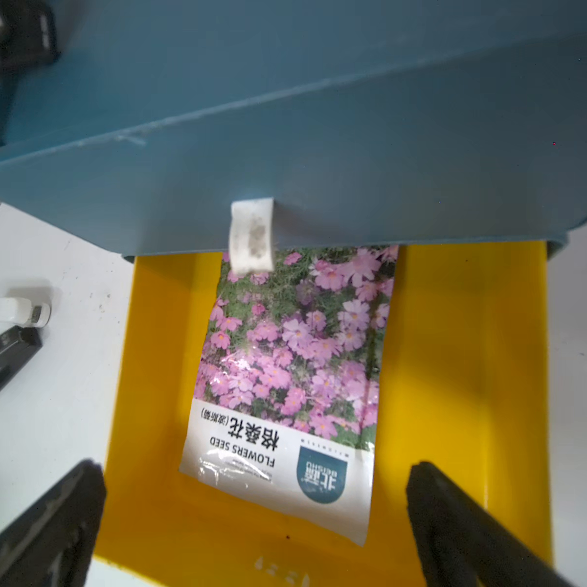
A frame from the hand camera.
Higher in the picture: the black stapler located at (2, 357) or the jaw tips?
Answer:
The black stapler located at (2, 357)
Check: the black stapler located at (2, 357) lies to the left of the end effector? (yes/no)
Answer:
Yes
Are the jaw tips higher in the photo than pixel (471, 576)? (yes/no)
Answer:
Yes
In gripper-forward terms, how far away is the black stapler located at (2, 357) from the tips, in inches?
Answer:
9.4 in
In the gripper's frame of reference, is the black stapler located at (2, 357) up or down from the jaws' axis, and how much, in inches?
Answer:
Down by 5.6 in
